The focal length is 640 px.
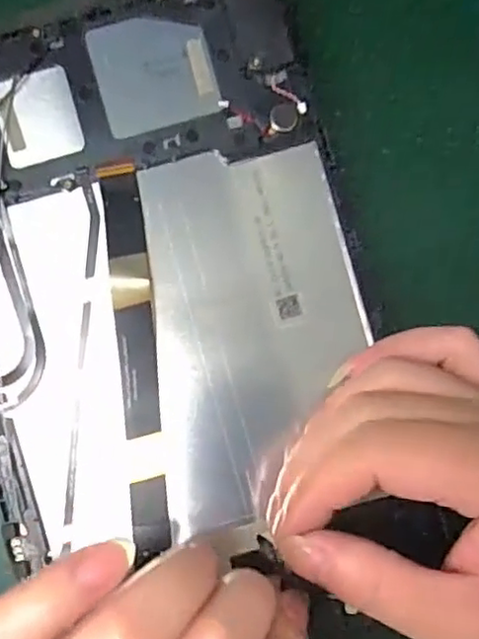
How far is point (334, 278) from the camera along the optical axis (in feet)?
0.77

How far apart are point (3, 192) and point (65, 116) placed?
0.115 ft

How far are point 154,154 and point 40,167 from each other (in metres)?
0.04

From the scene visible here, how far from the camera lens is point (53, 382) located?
222 millimetres

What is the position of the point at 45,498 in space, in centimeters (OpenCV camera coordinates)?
(-6.8, 6.3, 21.6)

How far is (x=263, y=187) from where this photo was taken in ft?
0.78

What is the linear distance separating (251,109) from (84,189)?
0.215ft

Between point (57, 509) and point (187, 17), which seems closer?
point (57, 509)

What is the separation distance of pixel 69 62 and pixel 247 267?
9.6cm

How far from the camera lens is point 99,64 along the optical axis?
0.24 meters

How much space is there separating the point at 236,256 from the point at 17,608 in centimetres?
14.6

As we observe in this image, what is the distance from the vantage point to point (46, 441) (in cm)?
21.9

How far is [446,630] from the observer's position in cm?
16.6

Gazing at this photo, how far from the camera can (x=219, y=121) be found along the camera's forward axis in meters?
0.24

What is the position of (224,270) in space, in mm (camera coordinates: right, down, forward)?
(-6, -17, 233)

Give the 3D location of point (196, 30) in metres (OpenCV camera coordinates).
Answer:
(-0.016, -0.102, 0.245)

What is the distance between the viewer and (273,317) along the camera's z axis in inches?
9.11

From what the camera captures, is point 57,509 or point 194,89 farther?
point 194,89

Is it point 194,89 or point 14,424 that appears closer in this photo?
point 14,424

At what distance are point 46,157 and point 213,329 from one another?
0.09 metres

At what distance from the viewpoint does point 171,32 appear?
0.802ft
